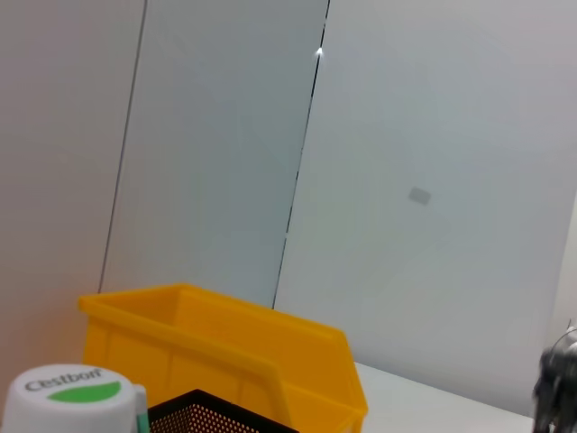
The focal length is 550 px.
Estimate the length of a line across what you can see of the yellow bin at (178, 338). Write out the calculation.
Actual span ~ 23.2 cm
Edge pixels: (88, 329), (357, 379)
Apparent span = sqrt((357 - 88)**2 + (379 - 329)**2) = 274 px
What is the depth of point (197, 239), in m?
0.675
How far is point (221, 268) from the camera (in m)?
0.740
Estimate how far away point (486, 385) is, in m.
0.788
